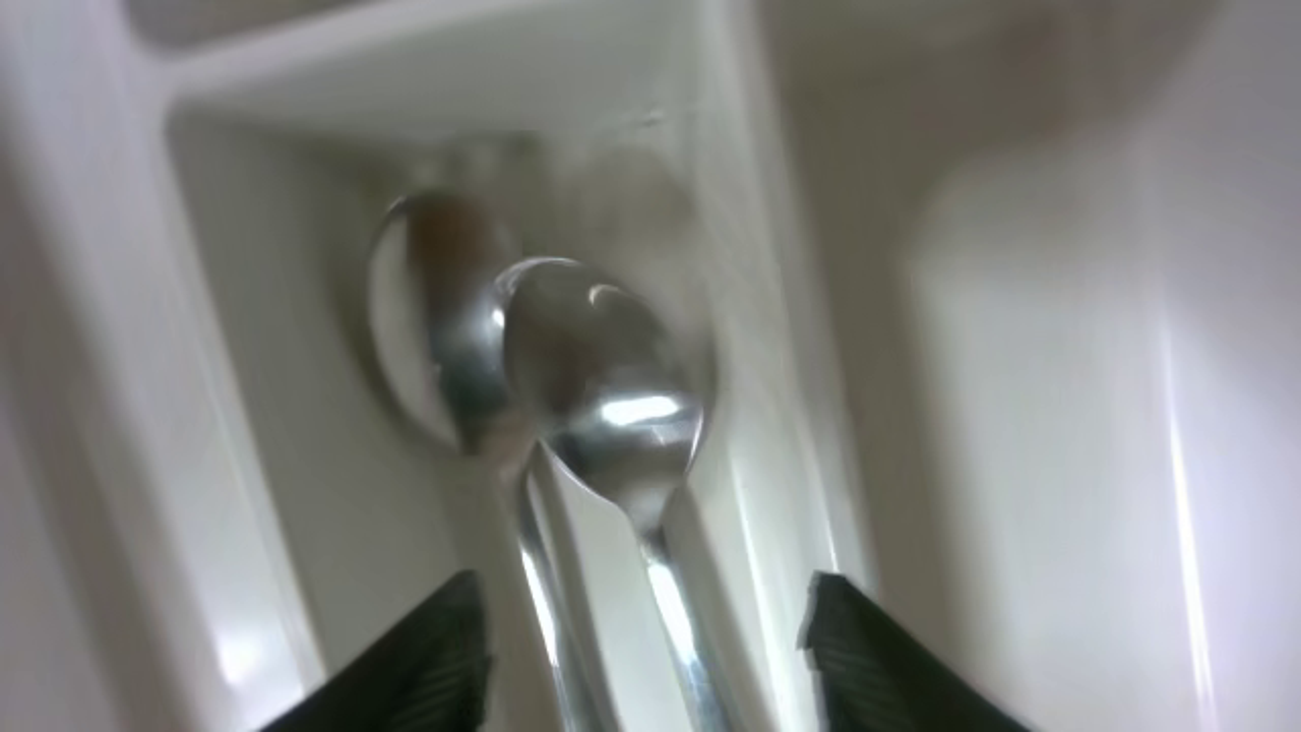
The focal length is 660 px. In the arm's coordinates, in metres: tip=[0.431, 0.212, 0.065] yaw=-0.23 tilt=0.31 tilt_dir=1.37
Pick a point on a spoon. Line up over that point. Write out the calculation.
Spoon: pixel (606, 397)
Where the gripper would land: (647, 481)
Gap right in the image ~ -0.009 m
Gap up in the image ~ 0.021 m
Image right, in the arm's axes = (cos(yaw), sin(yaw)) = (cos(-0.23), sin(-0.23)) = (0.974, -0.228)
Image up, in the arm's axes = (-sin(yaw), cos(yaw)) = (0.228, 0.974)
Move = gap right * image right + gap up * image up = -0.009 * (0.974, -0.228) + 0.021 * (0.228, 0.974) = (-0.004, 0.023) m
Goal = tip + move = (0.431, 0.212) + (-0.004, 0.023) = (0.427, 0.235) m
Length of the move = sqrt((-0.004)**2 + 0.023**2) = 0.023 m
Lined up before the move (within 0.02 m)? 0.023 >= 0.02, so no
